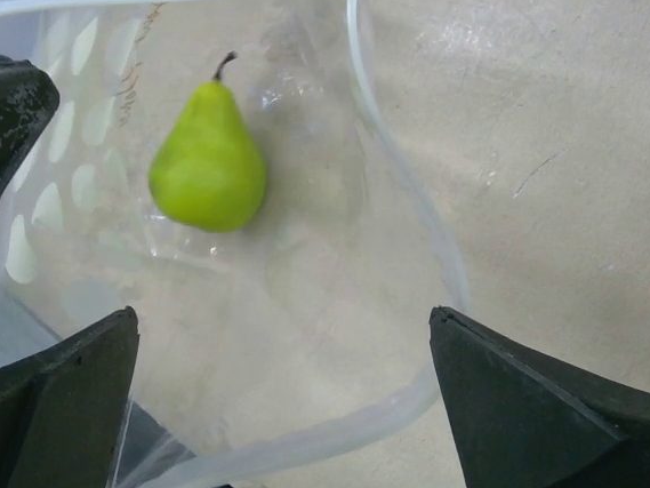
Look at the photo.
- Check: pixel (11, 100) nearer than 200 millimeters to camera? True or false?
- true
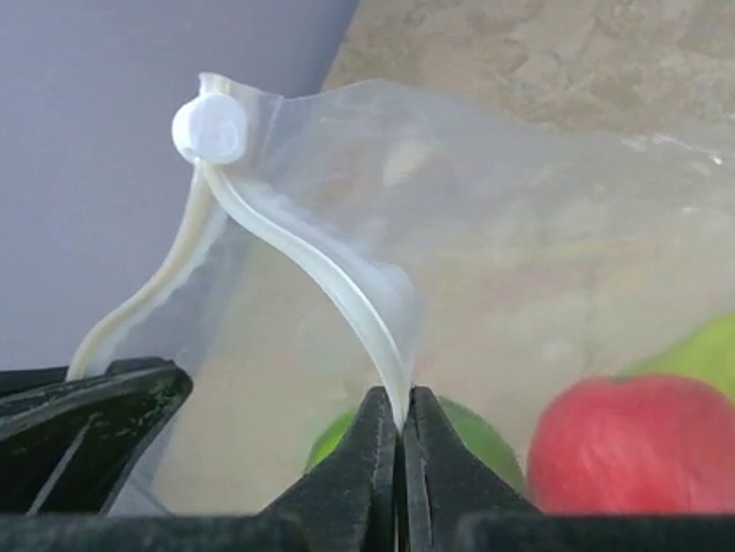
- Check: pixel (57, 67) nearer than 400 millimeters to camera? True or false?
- false
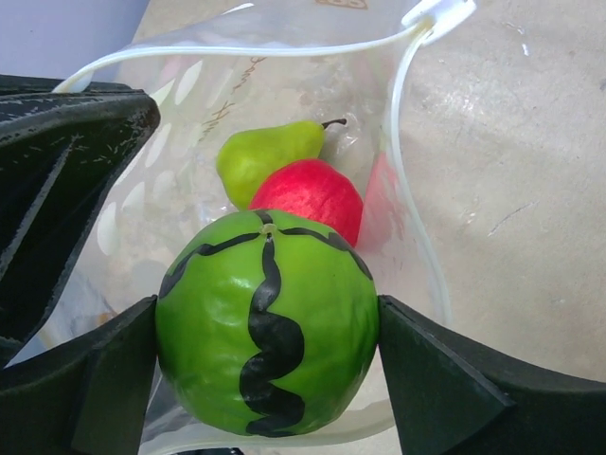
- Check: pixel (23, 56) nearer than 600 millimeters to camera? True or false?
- true
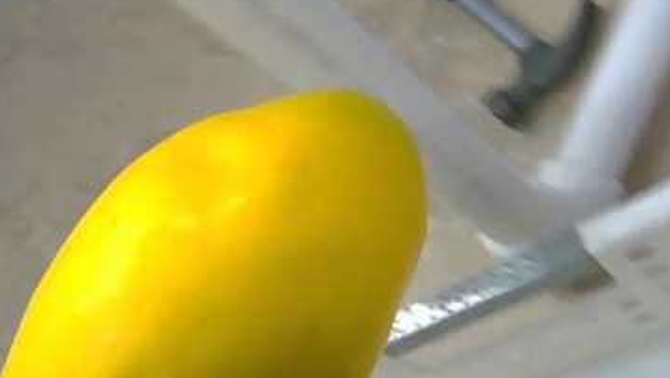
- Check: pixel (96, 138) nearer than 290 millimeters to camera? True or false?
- false
